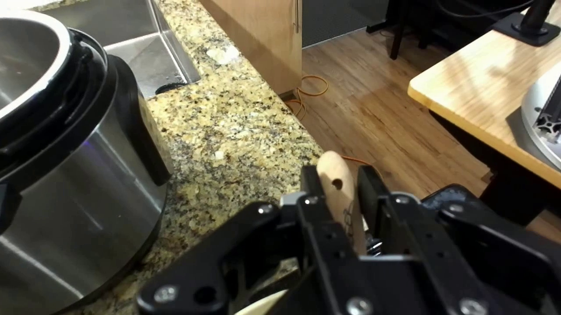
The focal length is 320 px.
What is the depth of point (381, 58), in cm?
207.4
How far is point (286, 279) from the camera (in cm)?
27.5
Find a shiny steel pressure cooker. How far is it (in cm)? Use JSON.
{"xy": [86, 161], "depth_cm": 23.3}
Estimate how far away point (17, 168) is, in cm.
19.4
